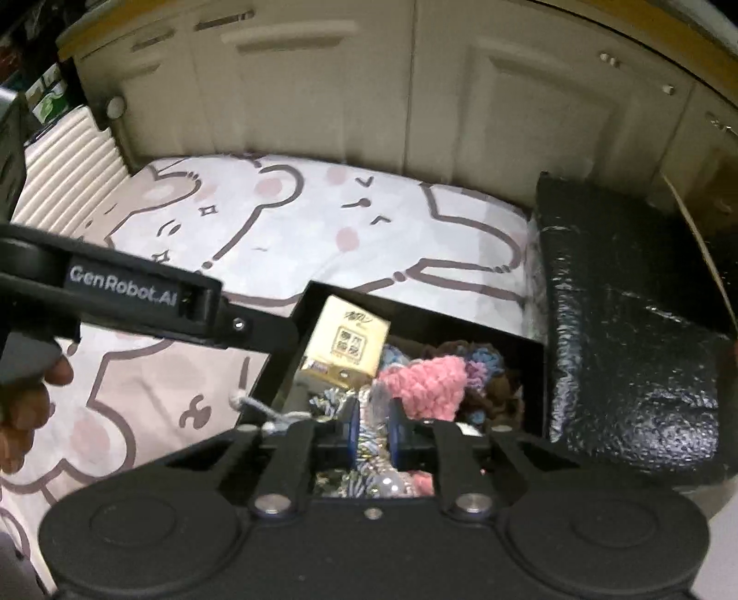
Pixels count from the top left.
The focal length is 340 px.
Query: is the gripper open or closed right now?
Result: it's open a little, with a gap between the two jaws.
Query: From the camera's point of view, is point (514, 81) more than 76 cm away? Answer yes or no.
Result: no
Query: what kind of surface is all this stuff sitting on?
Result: a pale cloth with cartoon animals on it
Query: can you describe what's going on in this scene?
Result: a black gripper is reaching over an open black box that holds a small yellowish box, some fuzzy pink material and other yarn-like bits. the box sits on a cloth with a cartoon animal print, next to a shiny black object on the right. there are beige cabinet doors behind, and another gripper arm with a hand near it on the left.
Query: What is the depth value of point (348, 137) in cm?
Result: about 45.2 cm
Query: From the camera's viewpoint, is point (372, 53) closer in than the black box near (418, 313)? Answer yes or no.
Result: no
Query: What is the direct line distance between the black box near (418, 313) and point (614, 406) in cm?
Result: about 17.3 cm
